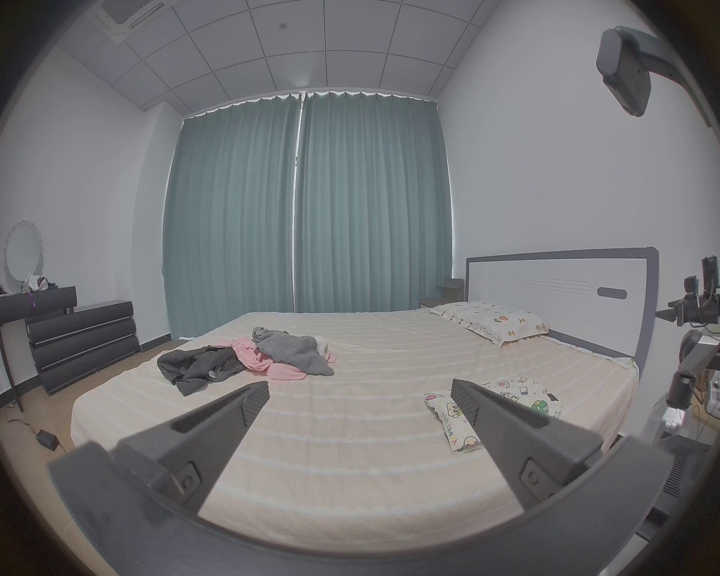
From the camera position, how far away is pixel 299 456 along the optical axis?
11.46 inches

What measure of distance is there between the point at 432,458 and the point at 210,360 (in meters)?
0.669

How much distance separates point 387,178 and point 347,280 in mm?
1121

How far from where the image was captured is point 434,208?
1891 mm

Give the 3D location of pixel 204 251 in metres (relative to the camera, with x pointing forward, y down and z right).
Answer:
(1.701, -0.384, -1.626)

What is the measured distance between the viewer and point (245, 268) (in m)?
1.761

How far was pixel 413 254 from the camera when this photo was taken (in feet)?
6.307

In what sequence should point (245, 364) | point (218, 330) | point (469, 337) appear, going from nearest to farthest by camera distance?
point (245, 364) → point (469, 337) → point (218, 330)

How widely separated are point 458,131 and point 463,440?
2.422m

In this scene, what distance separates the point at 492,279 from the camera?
4.286 ft

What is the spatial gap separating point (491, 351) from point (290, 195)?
198.3 cm

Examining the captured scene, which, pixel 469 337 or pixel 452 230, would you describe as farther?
pixel 452 230

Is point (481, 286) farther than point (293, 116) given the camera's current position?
No

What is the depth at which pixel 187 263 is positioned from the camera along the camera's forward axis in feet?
5.537

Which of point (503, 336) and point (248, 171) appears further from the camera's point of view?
point (248, 171)

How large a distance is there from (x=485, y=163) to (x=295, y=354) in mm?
1891

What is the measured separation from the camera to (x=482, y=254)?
4.784 feet

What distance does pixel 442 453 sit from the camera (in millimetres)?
286

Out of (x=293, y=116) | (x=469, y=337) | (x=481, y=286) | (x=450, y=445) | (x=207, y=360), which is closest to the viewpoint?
(x=450, y=445)

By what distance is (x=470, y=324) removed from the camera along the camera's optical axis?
1.016 m

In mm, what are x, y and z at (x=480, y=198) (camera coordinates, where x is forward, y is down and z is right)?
(1402, -768, 1040)

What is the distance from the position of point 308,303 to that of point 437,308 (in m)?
1.165

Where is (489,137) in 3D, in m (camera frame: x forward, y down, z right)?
(1.136, -1.227, 1.059)
